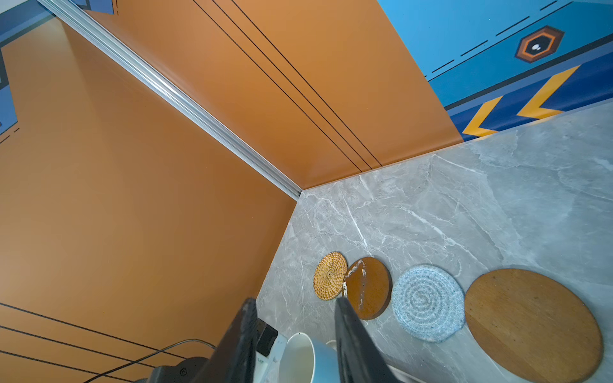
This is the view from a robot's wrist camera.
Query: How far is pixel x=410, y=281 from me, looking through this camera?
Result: roughly 0.363 m
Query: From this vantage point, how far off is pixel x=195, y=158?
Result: roughly 0.744 m
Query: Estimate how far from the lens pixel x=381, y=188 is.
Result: roughly 0.549 m
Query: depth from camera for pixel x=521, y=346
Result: roughly 0.235 m
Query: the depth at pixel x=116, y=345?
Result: roughly 0.553 m
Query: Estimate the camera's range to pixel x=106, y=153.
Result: roughly 0.612 m
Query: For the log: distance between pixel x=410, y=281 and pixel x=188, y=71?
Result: roughly 0.751 m
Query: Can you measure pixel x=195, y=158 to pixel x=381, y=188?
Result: roughly 0.608 m
